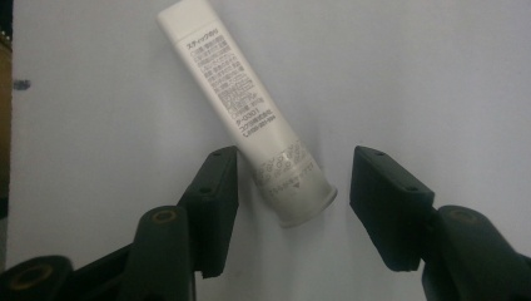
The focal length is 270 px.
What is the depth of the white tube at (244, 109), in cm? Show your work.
Physical span ≈ 1.8 cm
Opposite edges: (224, 122), (268, 95)
Apparent span = √((268 − 224)² + (122 − 95)²) = 52 px
Distance from the camera = focal length × physical span / apparent span = 270 × 1.8 / 52 = 9.3 cm
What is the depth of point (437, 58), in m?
0.129
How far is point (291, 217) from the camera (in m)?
0.099
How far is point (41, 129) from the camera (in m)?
0.107
